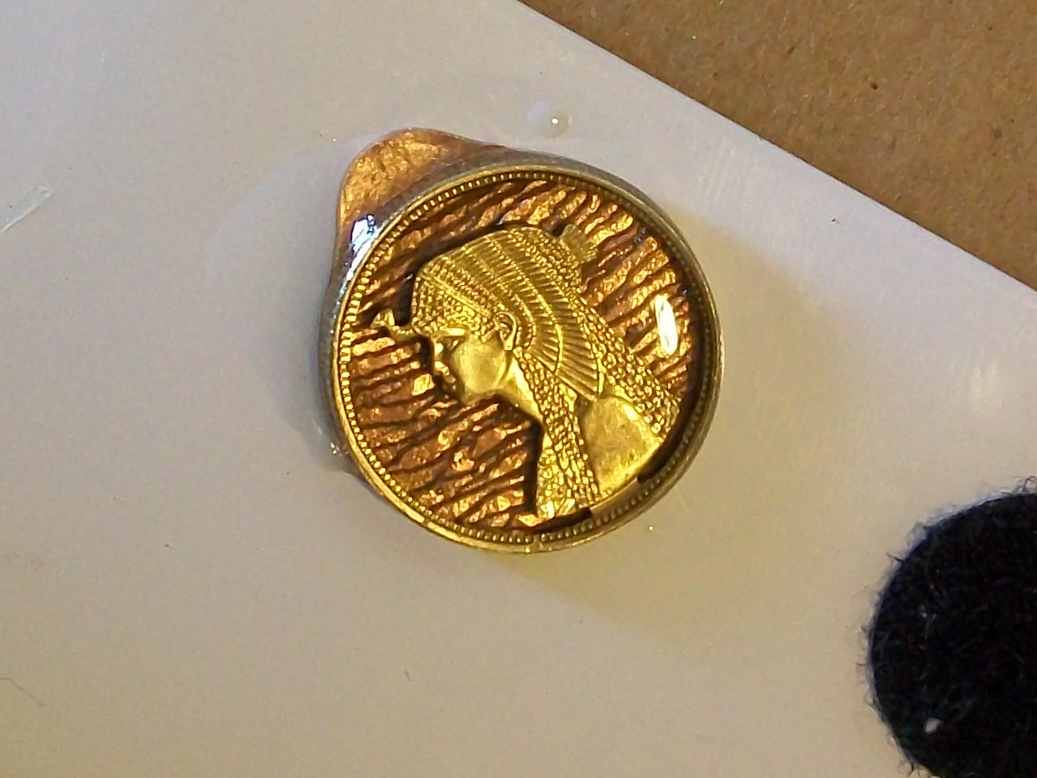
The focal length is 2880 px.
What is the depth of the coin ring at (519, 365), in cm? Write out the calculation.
Edge pixels: (514, 150), (514, 550)
Real size: about 2.5 cm
Apparent size = 550 - 150 = 400 px
Distance from the camera = focal length * real size / apparent size = 2880 * 2.5 / 400 = 18.0 cm
